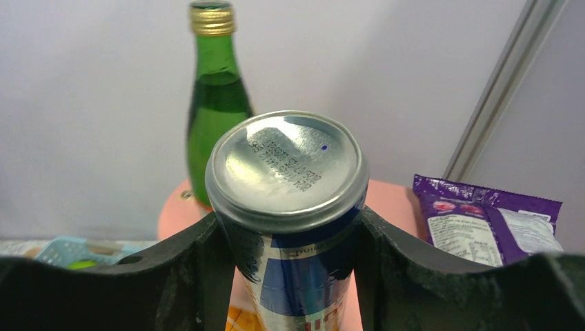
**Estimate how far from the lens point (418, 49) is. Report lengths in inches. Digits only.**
18

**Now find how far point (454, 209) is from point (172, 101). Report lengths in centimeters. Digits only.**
43

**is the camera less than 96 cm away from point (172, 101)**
Yes.

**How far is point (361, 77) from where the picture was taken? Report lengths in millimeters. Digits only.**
470

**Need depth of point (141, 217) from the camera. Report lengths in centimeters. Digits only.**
65

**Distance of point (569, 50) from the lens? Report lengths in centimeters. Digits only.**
42

